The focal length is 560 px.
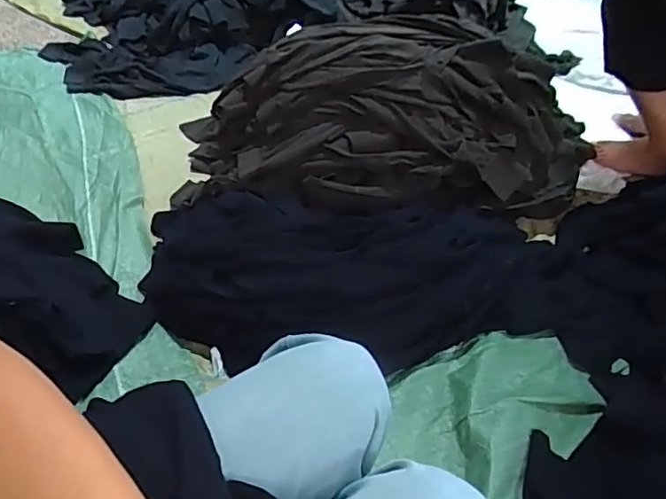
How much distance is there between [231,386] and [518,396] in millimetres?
576

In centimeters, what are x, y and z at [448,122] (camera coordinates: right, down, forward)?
(22.6, -24.9, 112.5)

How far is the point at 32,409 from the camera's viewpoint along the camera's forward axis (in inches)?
11.85

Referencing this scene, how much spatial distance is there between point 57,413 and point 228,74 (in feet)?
4.288

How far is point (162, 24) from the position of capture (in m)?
1.542

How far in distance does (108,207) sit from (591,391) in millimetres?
976

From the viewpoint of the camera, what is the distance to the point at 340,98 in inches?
44.30

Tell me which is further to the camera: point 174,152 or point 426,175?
point 174,152

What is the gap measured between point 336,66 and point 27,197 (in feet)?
2.281

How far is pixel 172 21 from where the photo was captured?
5.040ft

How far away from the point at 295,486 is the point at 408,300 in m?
0.515

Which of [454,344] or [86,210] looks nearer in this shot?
[454,344]

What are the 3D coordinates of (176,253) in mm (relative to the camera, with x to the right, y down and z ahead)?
(-288, 9, 1014)

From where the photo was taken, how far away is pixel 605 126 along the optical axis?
1563mm

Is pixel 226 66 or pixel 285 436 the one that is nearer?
pixel 285 436

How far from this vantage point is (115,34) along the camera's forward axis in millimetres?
1589

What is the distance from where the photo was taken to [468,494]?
1.323ft

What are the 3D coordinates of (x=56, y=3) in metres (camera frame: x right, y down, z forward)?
(-0.869, -0.772, 1.750)

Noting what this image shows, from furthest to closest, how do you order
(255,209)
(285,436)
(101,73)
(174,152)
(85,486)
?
(101,73)
(174,152)
(255,209)
(285,436)
(85,486)

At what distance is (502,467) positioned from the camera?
0.791 meters

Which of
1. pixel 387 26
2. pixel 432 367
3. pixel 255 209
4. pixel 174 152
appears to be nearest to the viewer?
pixel 432 367

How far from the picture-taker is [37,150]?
1.271 m

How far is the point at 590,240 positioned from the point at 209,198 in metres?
0.780
